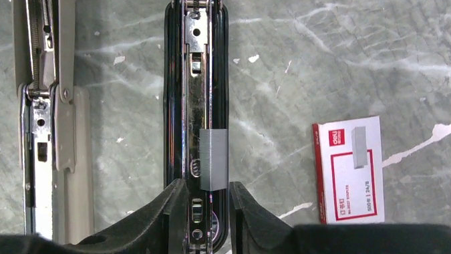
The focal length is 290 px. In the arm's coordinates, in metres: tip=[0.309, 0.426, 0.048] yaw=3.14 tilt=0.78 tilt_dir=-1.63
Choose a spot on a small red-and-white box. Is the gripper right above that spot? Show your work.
Small red-and-white box: at (346, 139)
Spot straight below the gripper: (207, 184)
Error right in the picture ≈ 0.085 m
Error up in the picture ≈ 0.023 m
Picture right, in the arm's axes = (cos(yaw), sin(yaw)) = (cos(3.14), sin(3.14)) = (-1.000, 0.002)
Picture up, in the arm's axes = (-sin(yaw), cos(yaw)) = (-0.002, -1.000)
Move = error right × picture right + error up × picture up = 0.085 × (-1.000, 0.002) + 0.023 × (-0.002, -1.000) = (-0.085, -0.023) m
New position = tip + move = (0.309, 0.426) + (-0.085, -0.023) = (0.224, 0.403) m
Distance to move = √((-0.085)² + (-0.023)²) = 0.088 m
Lined up (within 0.02 m)? 0.088 ≥ 0.02, so no
